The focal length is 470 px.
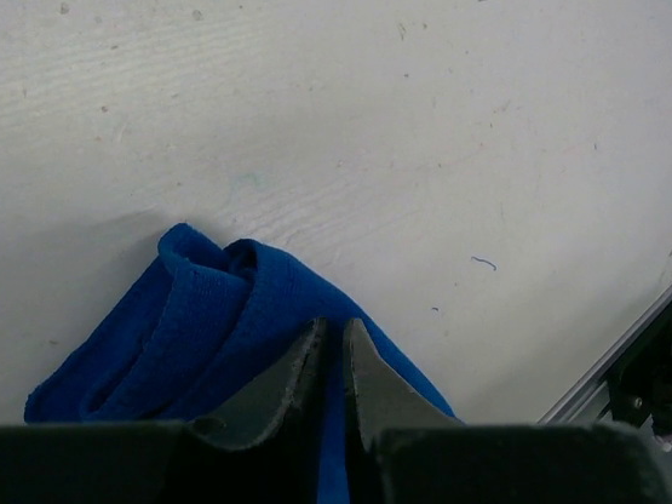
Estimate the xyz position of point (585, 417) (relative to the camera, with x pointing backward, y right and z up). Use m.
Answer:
(-0.353, 0.193, -0.128)

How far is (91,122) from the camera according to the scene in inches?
6.22

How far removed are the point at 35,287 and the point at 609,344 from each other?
387mm

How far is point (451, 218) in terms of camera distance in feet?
0.826

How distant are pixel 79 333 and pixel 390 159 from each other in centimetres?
14.7

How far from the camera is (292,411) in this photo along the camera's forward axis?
8.0 centimetres

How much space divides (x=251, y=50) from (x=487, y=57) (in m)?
0.138

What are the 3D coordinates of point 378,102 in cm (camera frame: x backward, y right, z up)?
(-21.7, 2.0, 6.9)

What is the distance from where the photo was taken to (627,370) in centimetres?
36.2

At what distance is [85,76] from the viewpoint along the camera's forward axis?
0.155 metres

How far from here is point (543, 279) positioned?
0.305 m

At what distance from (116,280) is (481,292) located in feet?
0.634

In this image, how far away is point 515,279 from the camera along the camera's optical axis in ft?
0.947

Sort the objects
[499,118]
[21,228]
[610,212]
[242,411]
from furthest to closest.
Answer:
[610,212], [499,118], [21,228], [242,411]

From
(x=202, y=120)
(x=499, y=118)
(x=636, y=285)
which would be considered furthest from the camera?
(x=636, y=285)

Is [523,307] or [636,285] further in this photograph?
[636,285]

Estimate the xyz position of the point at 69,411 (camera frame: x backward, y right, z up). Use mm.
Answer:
(-149, -82, -49)

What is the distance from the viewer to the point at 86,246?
0.162 meters

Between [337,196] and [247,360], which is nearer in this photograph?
[247,360]

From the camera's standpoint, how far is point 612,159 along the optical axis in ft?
1.102

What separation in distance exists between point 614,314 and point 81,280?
1.221 ft

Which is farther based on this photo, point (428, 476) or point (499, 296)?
point (499, 296)

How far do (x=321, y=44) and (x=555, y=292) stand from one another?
0.227 meters
